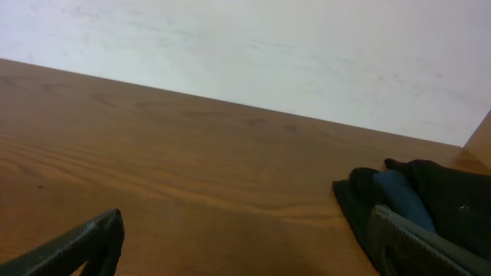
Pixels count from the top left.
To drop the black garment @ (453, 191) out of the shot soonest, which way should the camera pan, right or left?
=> Left.
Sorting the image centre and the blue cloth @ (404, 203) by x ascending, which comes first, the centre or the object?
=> The centre.
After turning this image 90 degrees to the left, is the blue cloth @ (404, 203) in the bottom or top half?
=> Top.
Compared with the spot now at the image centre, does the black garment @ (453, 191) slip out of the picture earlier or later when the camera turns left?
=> Earlier.
